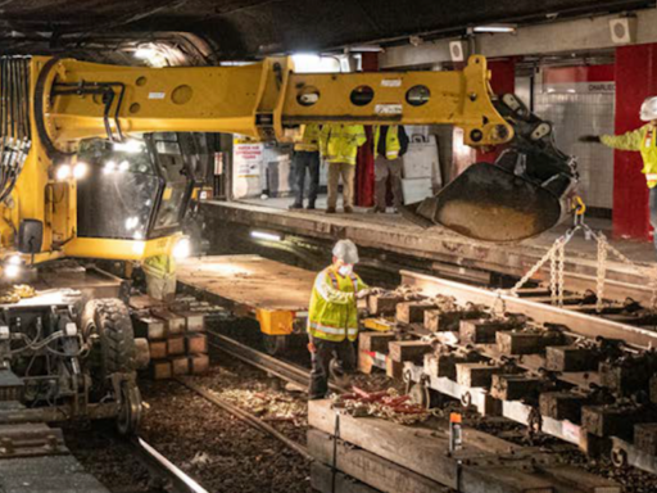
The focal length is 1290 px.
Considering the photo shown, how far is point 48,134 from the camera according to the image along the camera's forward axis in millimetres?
11400

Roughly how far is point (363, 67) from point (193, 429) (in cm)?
1022

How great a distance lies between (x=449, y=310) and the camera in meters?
11.0

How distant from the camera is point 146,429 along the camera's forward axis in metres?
12.0

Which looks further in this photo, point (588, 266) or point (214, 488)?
point (588, 266)

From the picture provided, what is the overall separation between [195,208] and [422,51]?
695cm

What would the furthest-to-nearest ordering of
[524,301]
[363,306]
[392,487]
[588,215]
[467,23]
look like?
[588,215], [467,23], [363,306], [524,301], [392,487]

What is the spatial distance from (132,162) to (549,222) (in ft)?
15.4

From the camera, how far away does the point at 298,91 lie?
33.4ft

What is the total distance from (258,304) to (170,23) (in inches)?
356

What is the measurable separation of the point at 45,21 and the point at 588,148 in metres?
8.84

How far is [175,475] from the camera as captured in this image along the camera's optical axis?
405 inches

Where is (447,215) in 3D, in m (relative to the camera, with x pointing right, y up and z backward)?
(0.90, 0.24, -9.75)

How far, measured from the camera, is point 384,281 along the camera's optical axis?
17976mm

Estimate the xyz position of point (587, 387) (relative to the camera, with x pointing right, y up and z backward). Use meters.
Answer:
(1.79, -0.97, -8.88)

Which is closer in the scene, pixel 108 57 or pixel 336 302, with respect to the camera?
pixel 336 302

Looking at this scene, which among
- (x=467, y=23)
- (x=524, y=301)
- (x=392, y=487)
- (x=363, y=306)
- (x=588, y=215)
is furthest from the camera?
(x=588, y=215)

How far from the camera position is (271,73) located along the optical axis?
10.4 metres

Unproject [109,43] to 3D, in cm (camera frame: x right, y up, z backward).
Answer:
(-317, 294, -1865)

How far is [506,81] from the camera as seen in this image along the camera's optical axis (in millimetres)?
19077

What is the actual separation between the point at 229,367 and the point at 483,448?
20.3 feet

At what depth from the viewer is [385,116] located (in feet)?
32.3

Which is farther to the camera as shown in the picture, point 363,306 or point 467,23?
point 467,23
